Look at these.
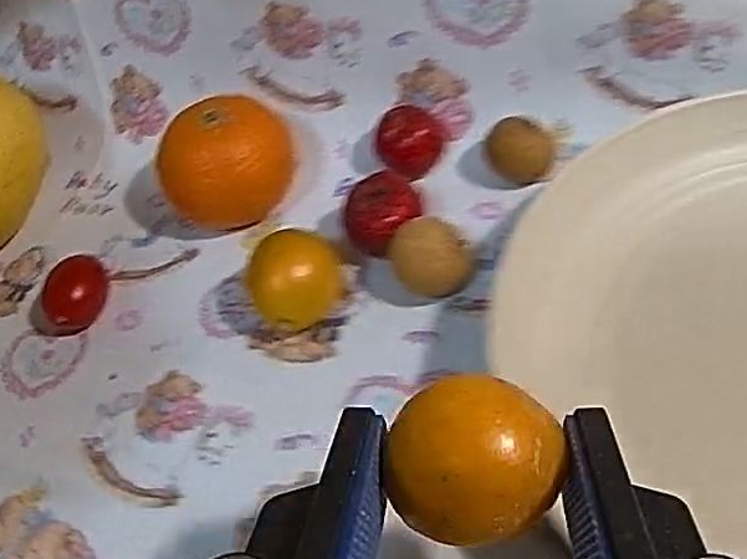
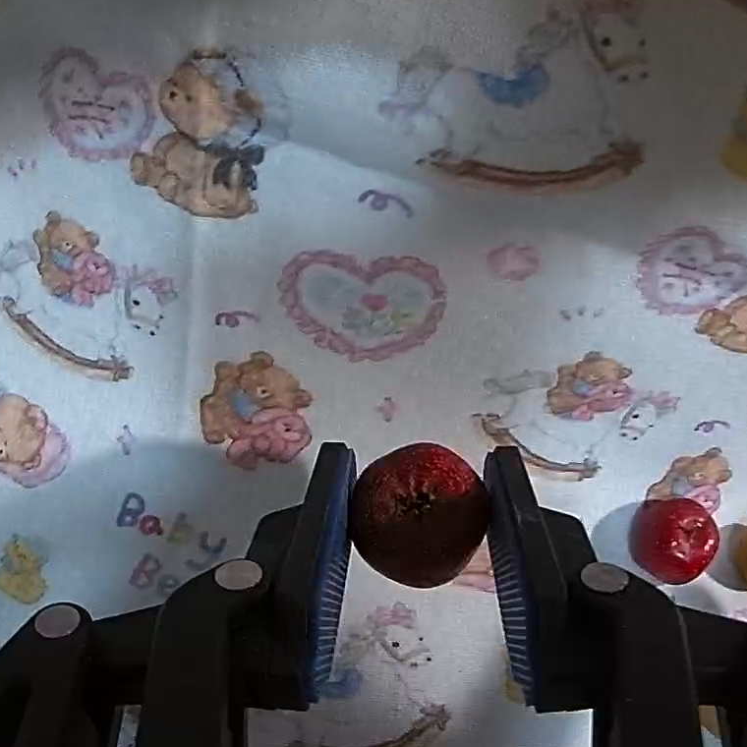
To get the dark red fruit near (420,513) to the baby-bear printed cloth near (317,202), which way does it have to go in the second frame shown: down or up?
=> up
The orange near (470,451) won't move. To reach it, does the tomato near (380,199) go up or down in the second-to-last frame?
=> down
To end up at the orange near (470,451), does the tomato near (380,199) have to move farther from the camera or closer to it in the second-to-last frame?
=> closer
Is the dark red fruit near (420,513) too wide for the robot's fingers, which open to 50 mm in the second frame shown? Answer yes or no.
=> no
